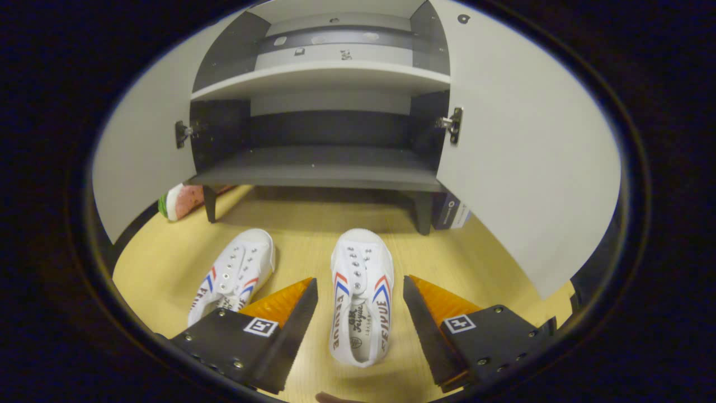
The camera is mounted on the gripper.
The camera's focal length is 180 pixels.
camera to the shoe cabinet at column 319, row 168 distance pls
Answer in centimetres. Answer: It's 29.3 cm away.
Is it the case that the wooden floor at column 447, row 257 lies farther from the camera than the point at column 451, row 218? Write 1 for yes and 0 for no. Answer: 0
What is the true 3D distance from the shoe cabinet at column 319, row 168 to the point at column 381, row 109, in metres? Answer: roughly 0.307 m
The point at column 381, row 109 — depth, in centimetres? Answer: The camera is 43.8 cm from the point at column 381, row 109.
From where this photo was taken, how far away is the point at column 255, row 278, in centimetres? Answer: I'd estimate 17.8 cm.
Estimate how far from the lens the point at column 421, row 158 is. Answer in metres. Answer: 0.390 m.
